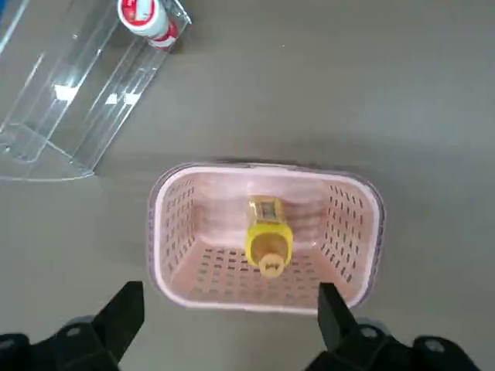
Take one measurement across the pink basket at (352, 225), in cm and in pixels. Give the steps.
True size ≈ 30.1 cm
Edge pixels: (147, 230), (381, 243)
Size in pixels = √((381 - 147)² + (243 - 230)²) = 234 px
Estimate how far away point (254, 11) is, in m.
0.485
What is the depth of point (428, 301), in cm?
59.4
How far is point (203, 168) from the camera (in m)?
0.367
